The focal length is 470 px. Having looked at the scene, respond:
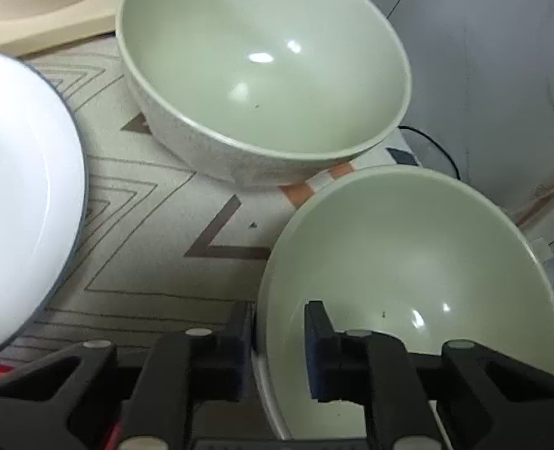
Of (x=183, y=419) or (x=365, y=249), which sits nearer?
(x=183, y=419)

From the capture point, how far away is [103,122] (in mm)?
241

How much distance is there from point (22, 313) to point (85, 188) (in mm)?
61

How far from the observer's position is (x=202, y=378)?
9.9 centimetres

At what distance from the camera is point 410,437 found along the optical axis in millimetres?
64

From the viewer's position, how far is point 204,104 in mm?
265

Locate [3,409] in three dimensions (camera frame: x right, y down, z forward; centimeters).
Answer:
(-4.5, 3.1, 6.4)

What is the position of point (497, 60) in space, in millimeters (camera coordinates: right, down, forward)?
(400, -294, 742)

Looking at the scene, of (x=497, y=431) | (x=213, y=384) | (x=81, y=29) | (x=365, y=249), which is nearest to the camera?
(x=497, y=431)

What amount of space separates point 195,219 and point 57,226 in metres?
0.069

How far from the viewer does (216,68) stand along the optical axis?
0.890 ft

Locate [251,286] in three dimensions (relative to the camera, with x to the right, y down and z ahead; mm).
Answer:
(-12, 30, 227)

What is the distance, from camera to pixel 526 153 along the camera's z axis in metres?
0.774

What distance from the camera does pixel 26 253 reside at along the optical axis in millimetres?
198

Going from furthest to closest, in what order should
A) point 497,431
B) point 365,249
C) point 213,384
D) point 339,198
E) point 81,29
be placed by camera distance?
point 81,29
point 365,249
point 339,198
point 213,384
point 497,431

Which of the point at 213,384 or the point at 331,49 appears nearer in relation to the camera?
the point at 213,384

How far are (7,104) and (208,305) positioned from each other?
0.145 m

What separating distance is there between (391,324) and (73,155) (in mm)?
173

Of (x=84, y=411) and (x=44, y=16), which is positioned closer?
(x=84, y=411)

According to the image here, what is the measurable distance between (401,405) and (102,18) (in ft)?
0.857

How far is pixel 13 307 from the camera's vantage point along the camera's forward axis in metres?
0.183

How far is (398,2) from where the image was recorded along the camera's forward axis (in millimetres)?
857

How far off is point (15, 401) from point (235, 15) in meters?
0.248
